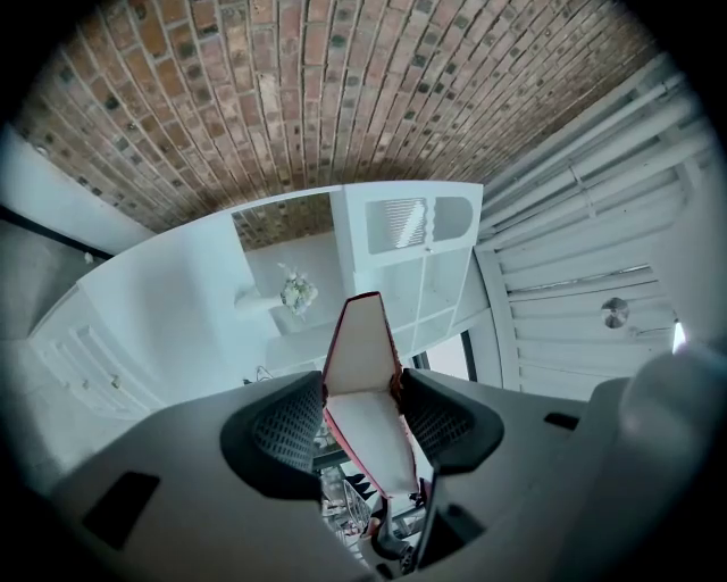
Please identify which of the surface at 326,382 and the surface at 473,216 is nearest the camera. Looks like the surface at 326,382.
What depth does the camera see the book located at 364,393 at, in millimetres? About 85 mm.
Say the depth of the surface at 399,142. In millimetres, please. The depth is 621 mm.
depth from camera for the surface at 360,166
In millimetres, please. That's 729 mm.
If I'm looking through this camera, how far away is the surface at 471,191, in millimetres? Estimated at 644 mm.
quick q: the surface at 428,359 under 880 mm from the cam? no
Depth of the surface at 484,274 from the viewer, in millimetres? Approximately 1621 mm.
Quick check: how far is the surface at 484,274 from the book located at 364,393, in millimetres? That's roughly 2021 mm.
